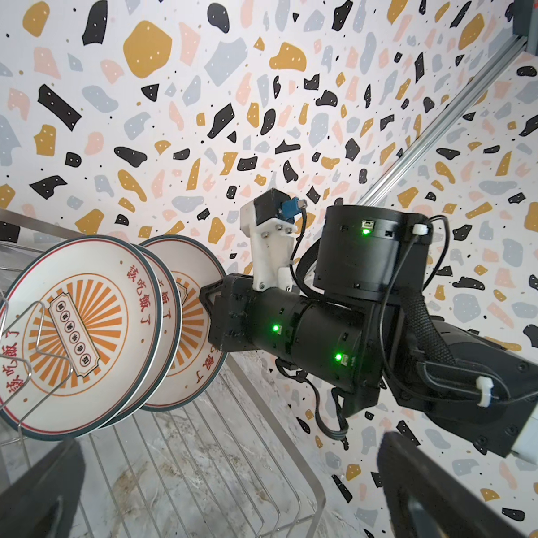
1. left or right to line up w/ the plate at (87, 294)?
left
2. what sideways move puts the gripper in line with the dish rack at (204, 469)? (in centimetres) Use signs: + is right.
-3.2
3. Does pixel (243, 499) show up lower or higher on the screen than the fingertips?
lower
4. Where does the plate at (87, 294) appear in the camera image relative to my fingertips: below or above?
above
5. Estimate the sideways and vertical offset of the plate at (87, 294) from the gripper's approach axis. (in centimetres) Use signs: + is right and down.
-14.0, 5.7
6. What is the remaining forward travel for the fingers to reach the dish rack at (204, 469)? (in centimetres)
20.0
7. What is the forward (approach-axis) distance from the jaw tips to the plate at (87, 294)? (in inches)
8.2
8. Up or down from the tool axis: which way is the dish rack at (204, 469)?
down
